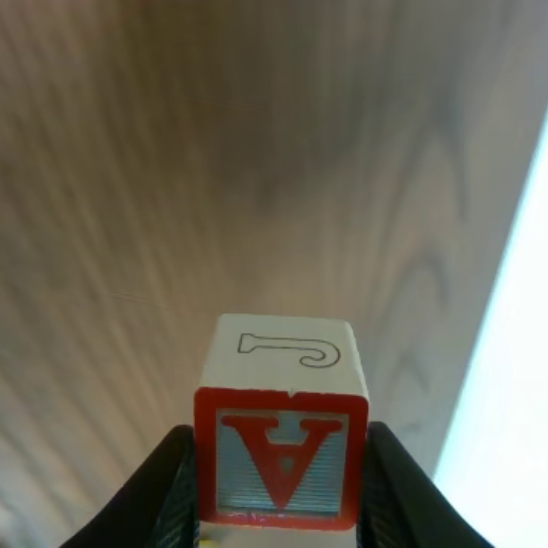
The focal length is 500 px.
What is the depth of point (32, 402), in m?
0.17
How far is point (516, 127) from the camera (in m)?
0.27
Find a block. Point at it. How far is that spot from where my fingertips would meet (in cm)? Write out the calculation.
Where the fingertips would meet: at (268, 450), depth ≈ 9.5 cm
Block: at (280, 395), depth ≈ 8.2 cm
Forward = object depth - fingertip depth = 8.2 - 9.5 = -1.3 cm
Right of the fingertips ≈ 0.2 cm
Down from the fingertips ≈ -1.4 cm
Total distance = √(forward² + right² + down²) = √((-1.3)² + 0.2² + (-1.4)²) = 1.9 cm
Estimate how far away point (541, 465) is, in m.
0.52
